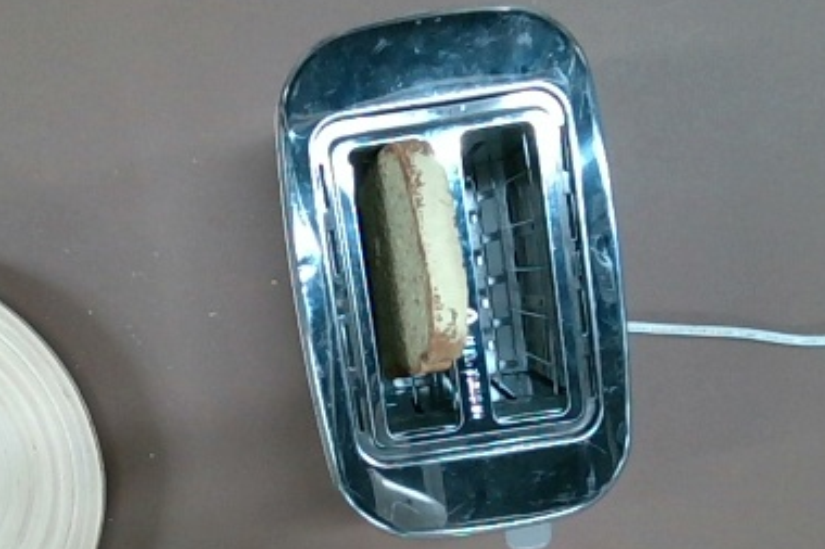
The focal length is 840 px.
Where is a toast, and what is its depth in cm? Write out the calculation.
Position in the image: (417, 254)
Edges: (396, 141), (431, 373)
Size in pixels = √((431 - 396)² + (373 - 141)²) = 235 px
Physical size ≈ 10.5 cm
Depth = focal length × physical size / size in pixels = 840 × 10.5 / 235 = 37.5 cm
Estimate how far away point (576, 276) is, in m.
0.404
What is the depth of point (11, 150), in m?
0.571
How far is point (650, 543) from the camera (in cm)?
59.1
